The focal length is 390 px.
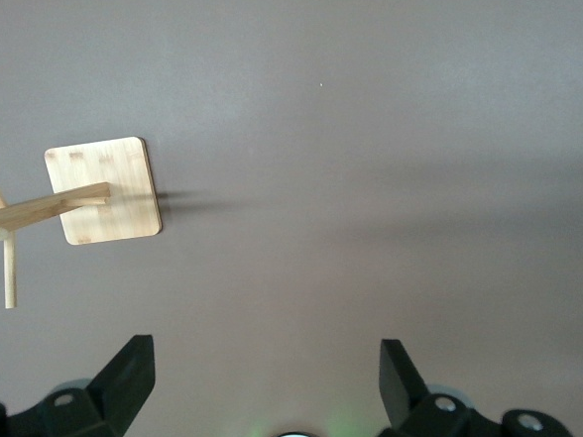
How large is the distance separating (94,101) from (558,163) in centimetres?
73.8

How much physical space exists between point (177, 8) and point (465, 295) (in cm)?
65.0

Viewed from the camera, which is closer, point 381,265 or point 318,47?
point 318,47

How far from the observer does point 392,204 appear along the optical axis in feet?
2.042

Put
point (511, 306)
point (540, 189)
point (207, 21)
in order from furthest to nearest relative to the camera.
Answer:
point (511, 306)
point (540, 189)
point (207, 21)

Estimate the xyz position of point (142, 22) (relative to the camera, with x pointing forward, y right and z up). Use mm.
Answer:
(568, -223, 294)

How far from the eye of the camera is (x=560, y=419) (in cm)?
70.4

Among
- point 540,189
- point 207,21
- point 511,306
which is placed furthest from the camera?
point 511,306

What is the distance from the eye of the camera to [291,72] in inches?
22.86

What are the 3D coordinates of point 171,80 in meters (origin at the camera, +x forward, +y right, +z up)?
(0.586, -0.185, 0.212)

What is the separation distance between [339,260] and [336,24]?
1.204 feet

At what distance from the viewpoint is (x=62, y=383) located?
705mm

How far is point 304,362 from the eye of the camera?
0.687 metres

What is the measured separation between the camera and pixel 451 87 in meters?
0.582

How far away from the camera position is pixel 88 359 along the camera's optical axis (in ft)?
2.273

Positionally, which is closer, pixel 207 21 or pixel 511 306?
pixel 207 21

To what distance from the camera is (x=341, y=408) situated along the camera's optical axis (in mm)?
707

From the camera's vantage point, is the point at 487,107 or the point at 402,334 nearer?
the point at 487,107

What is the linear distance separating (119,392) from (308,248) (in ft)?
1.723

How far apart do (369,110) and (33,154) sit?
54.1cm

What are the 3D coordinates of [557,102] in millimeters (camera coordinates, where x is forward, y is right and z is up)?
(585, 410, 179)

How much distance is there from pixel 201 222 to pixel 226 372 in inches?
11.00

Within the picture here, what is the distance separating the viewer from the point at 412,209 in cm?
62.4
